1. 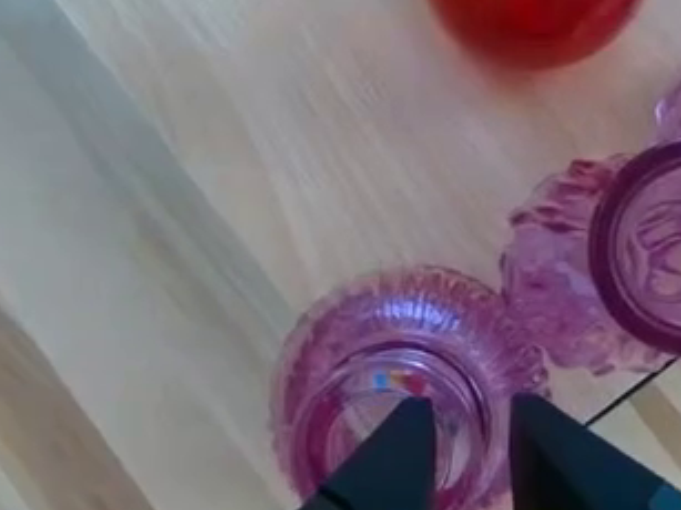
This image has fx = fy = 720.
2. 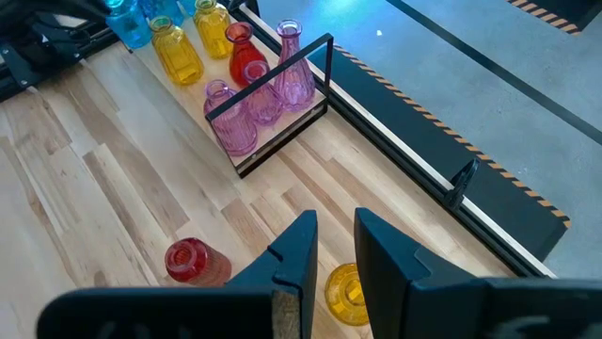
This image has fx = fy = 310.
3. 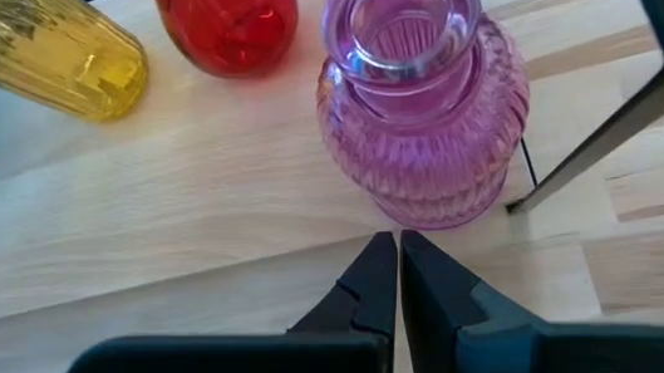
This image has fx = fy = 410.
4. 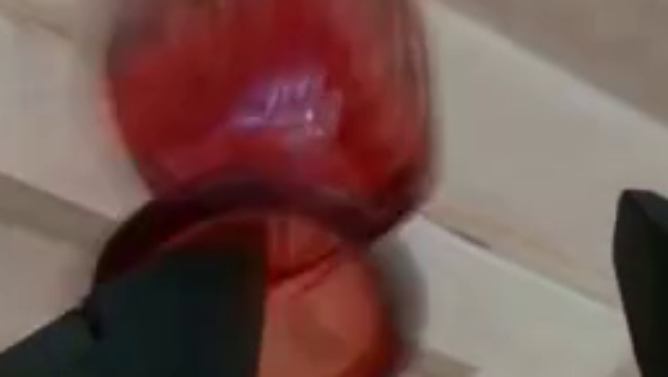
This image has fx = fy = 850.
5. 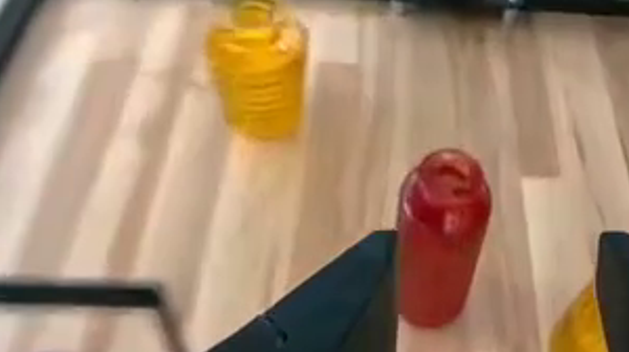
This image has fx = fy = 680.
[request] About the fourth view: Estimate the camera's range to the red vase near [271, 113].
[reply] 12.2 cm
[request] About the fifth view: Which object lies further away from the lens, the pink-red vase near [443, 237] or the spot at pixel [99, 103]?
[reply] The spot at pixel [99, 103]
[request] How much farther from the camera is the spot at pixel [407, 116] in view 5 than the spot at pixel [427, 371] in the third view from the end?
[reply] 47.3 cm
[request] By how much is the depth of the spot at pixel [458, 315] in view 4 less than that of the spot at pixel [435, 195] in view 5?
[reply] 10.6 cm
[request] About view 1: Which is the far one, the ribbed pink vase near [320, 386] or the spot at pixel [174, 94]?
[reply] The spot at pixel [174, 94]
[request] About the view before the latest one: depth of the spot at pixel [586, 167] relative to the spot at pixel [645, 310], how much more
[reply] 12.7 cm
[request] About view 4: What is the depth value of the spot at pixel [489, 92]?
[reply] 21.0 cm
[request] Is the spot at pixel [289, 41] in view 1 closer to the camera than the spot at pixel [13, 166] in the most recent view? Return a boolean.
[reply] True
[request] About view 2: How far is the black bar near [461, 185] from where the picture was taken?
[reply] 46.4 cm
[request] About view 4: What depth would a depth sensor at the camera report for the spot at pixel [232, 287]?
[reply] 8.8 cm
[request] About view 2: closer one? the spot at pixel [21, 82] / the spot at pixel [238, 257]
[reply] The spot at pixel [238, 257]
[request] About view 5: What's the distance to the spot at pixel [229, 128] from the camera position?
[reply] 54.7 cm
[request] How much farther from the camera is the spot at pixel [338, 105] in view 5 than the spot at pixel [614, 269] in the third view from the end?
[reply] 35.6 cm
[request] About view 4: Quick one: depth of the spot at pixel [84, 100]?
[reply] 20.3 cm
